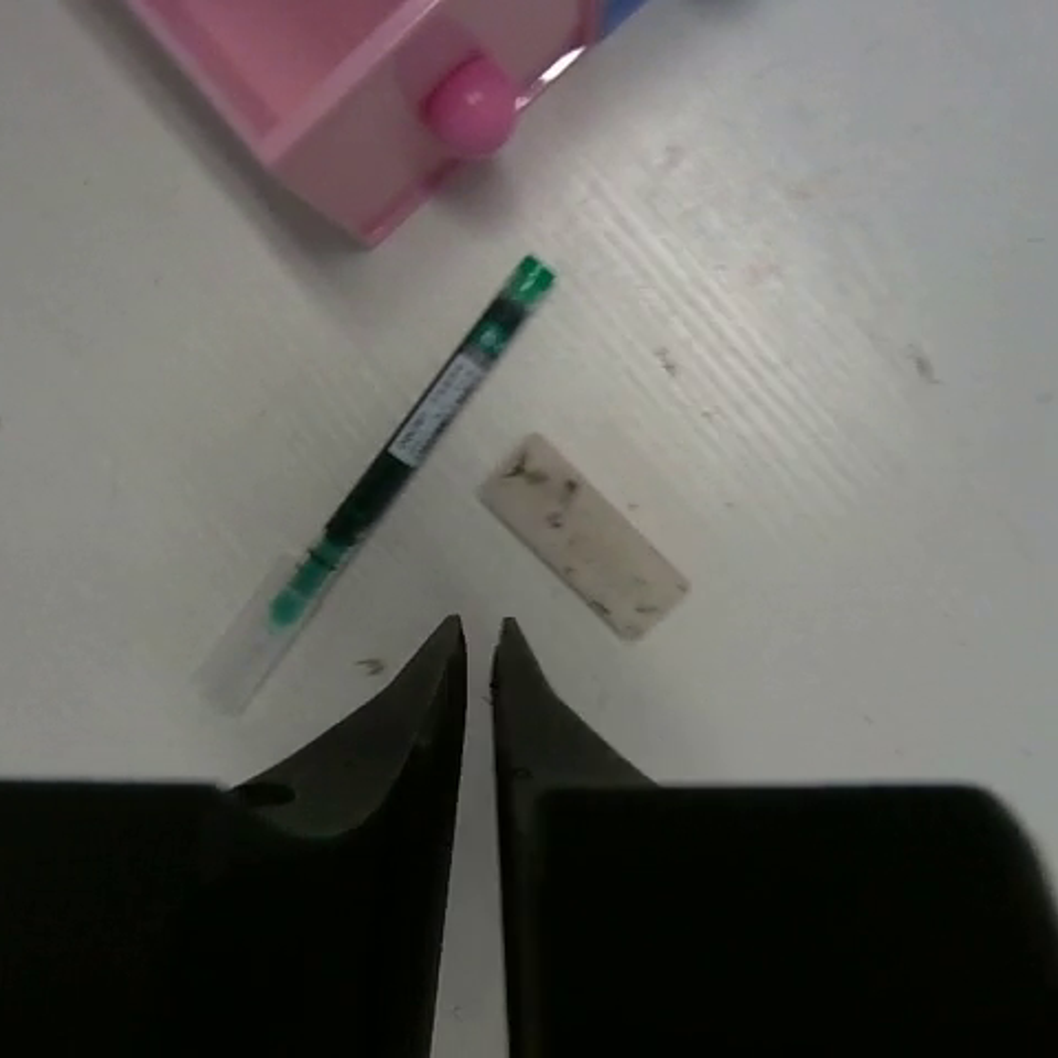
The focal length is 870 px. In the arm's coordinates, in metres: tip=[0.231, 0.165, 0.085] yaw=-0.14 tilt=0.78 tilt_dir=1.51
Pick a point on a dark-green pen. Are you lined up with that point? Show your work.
Dark-green pen: at (389, 474)
Where the gripper would land if lowered vertically: (515, 574)
Error right in the image ≈ -0.031 m
Error up in the image ≈ 0.026 m
Image right, in the arm's axes = (cos(yaw), sin(yaw)) = (cos(-0.14), sin(-0.14)) = (0.990, -0.140)
Image up, in the arm's axes = (-sin(yaw), cos(yaw)) = (0.140, 0.990)
Move = error right × image right + error up × image up = -0.031 × (0.990, -0.140) + 0.026 × (0.140, 0.990) = (-0.027, 0.030) m
Target = tip + move = (0.231, 0.165) + (-0.027, 0.030) = (0.204, 0.195) m
Distance to move = √((-0.027)² + 0.030²) = 0.040 m
Lined up (within 0.02 m)? 0.040 ≥ 0.02, so no
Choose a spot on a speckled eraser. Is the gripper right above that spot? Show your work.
Speckled eraser: at (583, 536)
Where the gripper would land if lowered vertically: (515, 574)
Error right in the image ≈ 0.018 m
Error up in the image ≈ 0.012 m
Image right, in the arm's axes = (cos(yaw), sin(yaw)) = (cos(-0.14), sin(-0.14)) = (0.990, -0.140)
Image up, in the arm's axes = (-sin(yaw), cos(yaw)) = (0.140, 0.990)
Move = error right × image right + error up × image up = 0.018 × (0.990, -0.140) + 0.012 × (0.140, 0.990) = (0.019, 0.009) m
Target = tip + move = (0.231, 0.165) + (0.019, 0.009) = (0.250, 0.174) m
Distance to move = √(0.019² + 0.009²) = 0.021 m
Lined up (within 0.02 m)? 0.021 ≥ 0.02, so no
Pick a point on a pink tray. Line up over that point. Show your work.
Pink tray: at (340, 87)
Where the gripper would land if lowered vertically: (515, 574)
Error right in the image ≈ -0.023 m
Error up in the image ≈ 0.091 m
Image right, in the arm's axes = (cos(yaw), sin(yaw)) = (cos(-0.14), sin(-0.14)) = (0.990, -0.140)
Image up, in the arm's axes = (-sin(yaw), cos(yaw)) = (0.140, 0.990)
Move = error right × image right + error up × image up = -0.023 × (0.990, -0.140) + 0.091 × (0.140, 0.990) = (-0.010, 0.093) m
Target = tip + move = (0.231, 0.165) + (-0.010, 0.093) = (0.221, 0.258) m
Distance to move = √((-0.010)² + 0.093²) = 0.094 m
Lined up before moving (within 0.02 m)? 0.094 ≥ 0.02, so no
